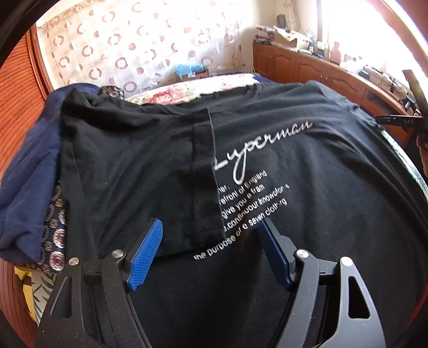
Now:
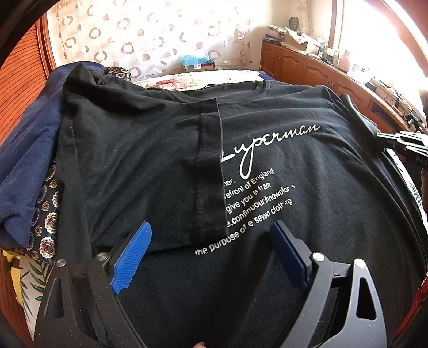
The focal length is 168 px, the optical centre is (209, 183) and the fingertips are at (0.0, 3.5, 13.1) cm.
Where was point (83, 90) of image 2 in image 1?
[79, 113]
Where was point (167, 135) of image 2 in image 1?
[163, 148]
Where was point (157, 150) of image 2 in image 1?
[154, 163]
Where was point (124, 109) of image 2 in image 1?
[120, 127]
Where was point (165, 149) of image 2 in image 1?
[162, 161]
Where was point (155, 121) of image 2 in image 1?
[151, 136]
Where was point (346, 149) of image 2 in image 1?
[341, 142]
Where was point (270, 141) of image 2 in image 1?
[263, 144]
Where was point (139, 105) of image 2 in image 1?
[134, 122]
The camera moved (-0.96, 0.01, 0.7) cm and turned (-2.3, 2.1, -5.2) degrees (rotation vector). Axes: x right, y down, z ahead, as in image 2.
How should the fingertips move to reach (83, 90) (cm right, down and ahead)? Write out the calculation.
Same point in image 1: (79, 113)
Lens distortion: too large to triangulate
Depth by eye ≈ 11.3 cm
Right of the camera ≈ -12.7 cm
Down from the camera ≈ -9.3 cm
Offset = (right, down, depth) - fingertips = (-12.7, -9.3, 11.3) - (0.0, 3.5, 13.1) = (-12.7, -12.8, -1.8) cm
Would the fingertips close on that exact spot? no
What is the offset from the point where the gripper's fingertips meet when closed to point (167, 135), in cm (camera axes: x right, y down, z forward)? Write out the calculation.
Same point in image 1: (163, 148)
Lens distortion: small
Corrected for the turn = (163, 148) rotated by (2.3, -2.1, 5.2) degrees = (160, 136)
Disparity in x = 160 - 167 = -7 px, too small to triangulate
Depth by eye ≈ 16.6 cm
Right of the camera ≈ -4.3 cm
Down from the camera ≈ -4.9 cm
Offset = (right, down, depth) - fingertips = (-4.3, -4.9, 16.6) - (0.0, 3.5, 13.1) = (-4.3, -8.4, 3.5) cm
Would the fingertips close on that exact spot? no
